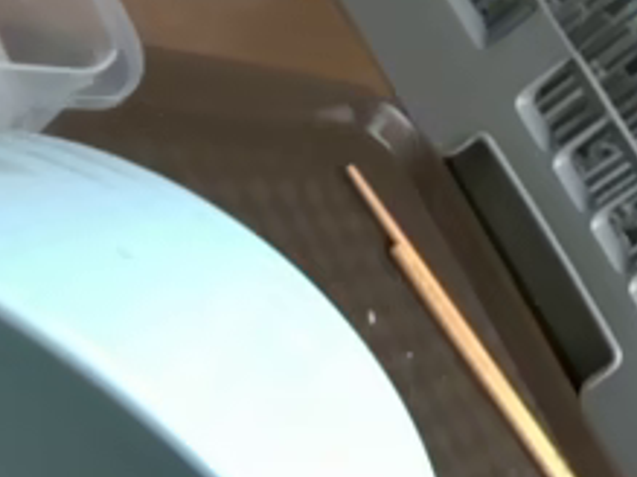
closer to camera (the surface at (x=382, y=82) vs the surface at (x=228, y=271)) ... the surface at (x=228, y=271)
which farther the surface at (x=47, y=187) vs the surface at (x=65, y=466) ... the surface at (x=65, y=466)
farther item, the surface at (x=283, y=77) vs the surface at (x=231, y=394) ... the surface at (x=283, y=77)
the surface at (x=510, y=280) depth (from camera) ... 0.52 meters
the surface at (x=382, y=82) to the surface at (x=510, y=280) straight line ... 0.14 meters
